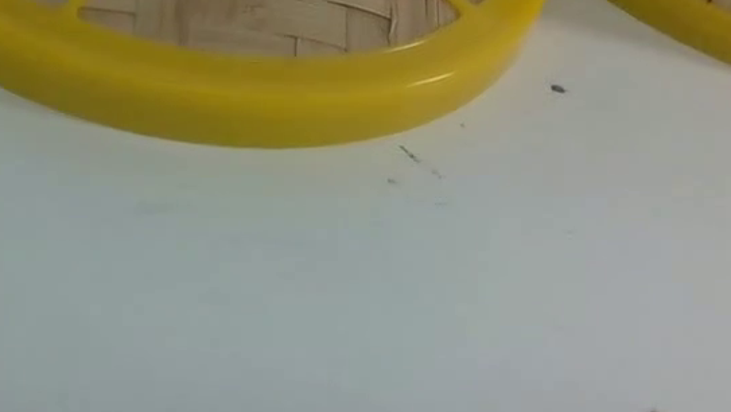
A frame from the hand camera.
> How much distance separates the camera from point (226,278)? A rough figure will do.
Looks like 278 mm.
> Can you tell if point (125,346) is closer to the camera than point (237,199)? True or false?
true
> What depth does the camera see point (198,244) at? A rough figure will do.
Around 283 mm.
> Say the depth of point (12,221). A rough figure will do.
Point (12,221) sits about 272 mm away.
